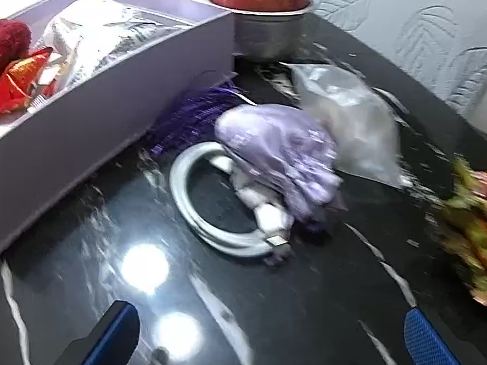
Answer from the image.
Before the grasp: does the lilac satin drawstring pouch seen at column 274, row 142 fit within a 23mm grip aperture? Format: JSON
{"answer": false}
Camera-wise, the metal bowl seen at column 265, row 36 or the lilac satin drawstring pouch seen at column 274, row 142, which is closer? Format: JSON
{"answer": "lilac satin drawstring pouch"}
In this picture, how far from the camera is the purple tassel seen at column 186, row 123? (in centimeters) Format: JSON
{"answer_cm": 21.6}
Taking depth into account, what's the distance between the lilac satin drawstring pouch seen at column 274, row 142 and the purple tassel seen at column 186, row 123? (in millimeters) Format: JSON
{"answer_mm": 88}
